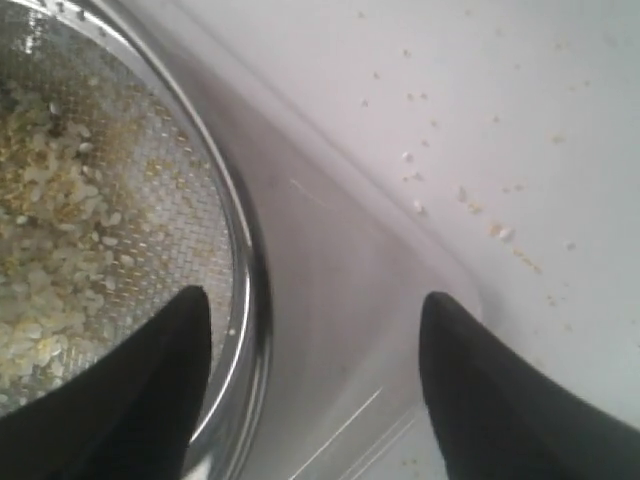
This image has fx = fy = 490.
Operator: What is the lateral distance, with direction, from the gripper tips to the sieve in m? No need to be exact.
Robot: left 0.07 m
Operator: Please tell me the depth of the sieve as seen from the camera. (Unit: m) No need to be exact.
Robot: 0.16 m
